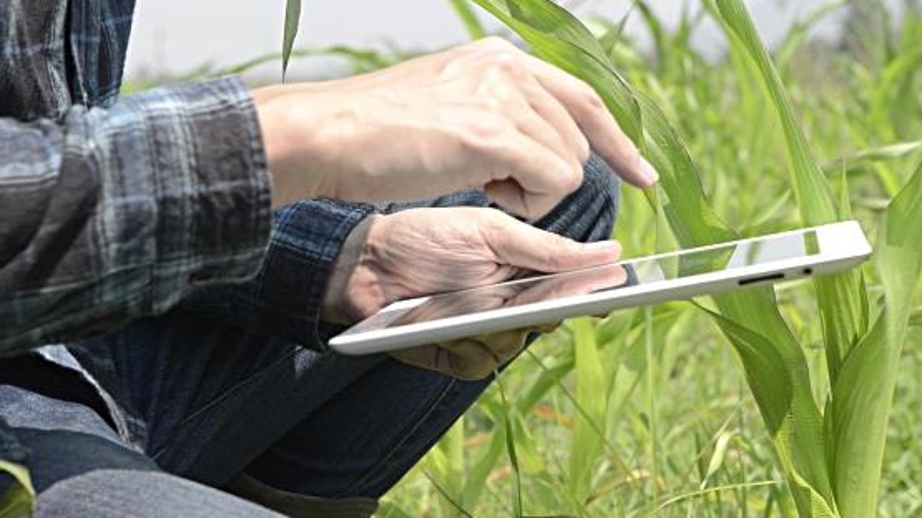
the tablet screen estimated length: 206 mm.
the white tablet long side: 226 mm.
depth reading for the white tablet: 1131 mm.
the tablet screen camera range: 1147 mm.
